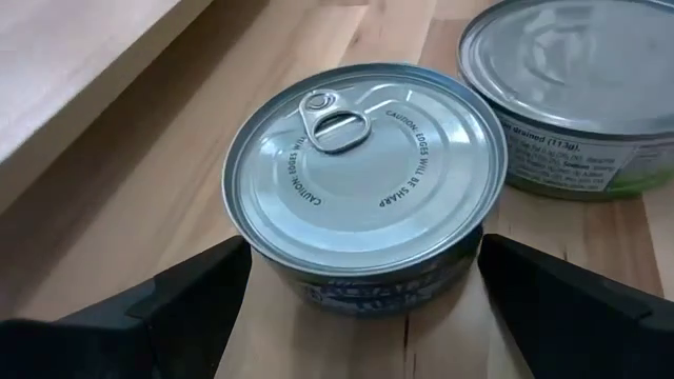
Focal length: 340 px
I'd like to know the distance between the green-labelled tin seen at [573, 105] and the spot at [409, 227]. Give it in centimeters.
6.6 cm
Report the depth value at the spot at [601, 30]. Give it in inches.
Looks like 4.5 in.
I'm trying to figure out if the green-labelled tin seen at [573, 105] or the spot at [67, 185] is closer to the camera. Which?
The green-labelled tin seen at [573, 105] is closest.
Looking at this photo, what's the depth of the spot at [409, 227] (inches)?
Maybe 3.3 in.
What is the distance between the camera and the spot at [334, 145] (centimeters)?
I'd say 9.8 cm.
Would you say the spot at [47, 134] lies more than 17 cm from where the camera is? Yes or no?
No
